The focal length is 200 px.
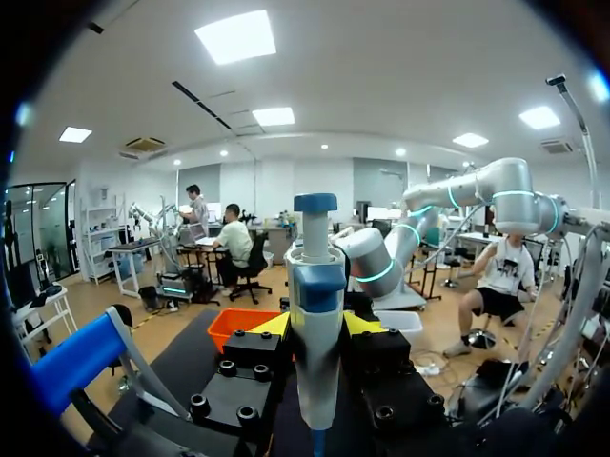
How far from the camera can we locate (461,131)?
8.354ft

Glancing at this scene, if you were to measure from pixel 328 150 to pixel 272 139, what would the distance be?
5.137 ft

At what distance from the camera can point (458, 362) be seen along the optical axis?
1.105 m

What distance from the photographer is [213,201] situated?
5.275m

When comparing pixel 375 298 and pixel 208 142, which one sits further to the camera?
pixel 208 142

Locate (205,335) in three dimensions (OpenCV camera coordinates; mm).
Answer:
(-371, 334, 559)

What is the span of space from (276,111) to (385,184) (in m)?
3.806

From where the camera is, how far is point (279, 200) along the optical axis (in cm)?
520.1

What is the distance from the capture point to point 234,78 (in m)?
1.561

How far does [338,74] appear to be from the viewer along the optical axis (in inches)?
65.05

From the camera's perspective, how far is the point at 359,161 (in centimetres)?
521.8

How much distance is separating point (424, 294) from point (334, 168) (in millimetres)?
4005

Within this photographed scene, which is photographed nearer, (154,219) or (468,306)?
(468,306)

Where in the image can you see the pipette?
(315,353)

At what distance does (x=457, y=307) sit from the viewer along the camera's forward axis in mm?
2007

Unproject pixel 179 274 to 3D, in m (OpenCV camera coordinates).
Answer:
(-1.842, 0.506, 2.295)

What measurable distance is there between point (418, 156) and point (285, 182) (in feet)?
11.720

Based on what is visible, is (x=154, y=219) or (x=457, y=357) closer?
(x=457, y=357)
